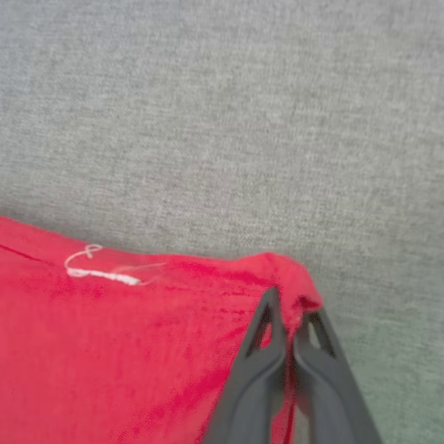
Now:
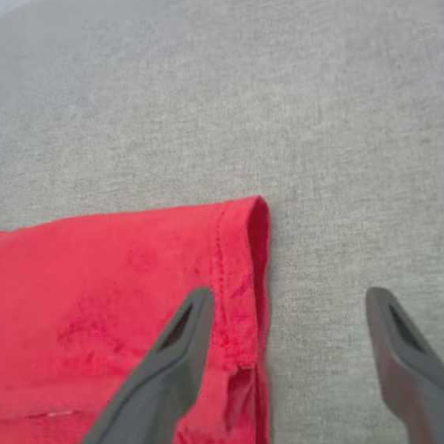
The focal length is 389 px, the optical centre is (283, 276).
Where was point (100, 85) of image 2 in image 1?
[44, 187]
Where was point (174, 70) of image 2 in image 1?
[171, 221]
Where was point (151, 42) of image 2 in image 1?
[138, 122]
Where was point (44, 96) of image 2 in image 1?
out of view
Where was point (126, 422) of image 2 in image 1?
on the gripper
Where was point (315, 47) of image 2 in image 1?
[420, 293]
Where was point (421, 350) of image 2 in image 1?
on the gripper
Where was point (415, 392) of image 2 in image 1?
on the gripper
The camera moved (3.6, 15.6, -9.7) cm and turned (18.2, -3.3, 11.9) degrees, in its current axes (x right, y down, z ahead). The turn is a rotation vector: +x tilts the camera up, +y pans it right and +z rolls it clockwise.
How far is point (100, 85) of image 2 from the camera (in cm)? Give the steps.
Same point in image 1: (44, 187)
Lens distortion: small
Without the rotation = (44, 187) rotated by (-18.2, 3.3, -11.9) degrees = (74, 359)
Parallax in y = 359 - 85 = 274 px
Pixels from centre = 359 - 276 = 83 px
Depth = (focal length * move down - pixels from centre * move ahead) / parallax = (389 * 15.6 - 83 * (-9.7)) / 274 = (6068.4 - (-805.1)) / 274 = 6873.5 / 274 = 25.1 cm
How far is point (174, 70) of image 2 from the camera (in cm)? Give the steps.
Same point in image 1: (171, 221)
Lens distortion: small
Without the rotation = (171, 221) rotated by (-18.2, 3.3, -11.9) degrees = (197, 367)
Parallax in y = 367 - 70 = 297 px
Pixels from centre = 367 - 276 = 91 px
Depth = (focal length * move down - pixels from centre * move ahead) / parallax = (389 * 15.6 - 91 * (-9.7)) / 297 = (6068.4 - (-882.7)) / 297 = 6951.1 / 297 = 23.4 cm
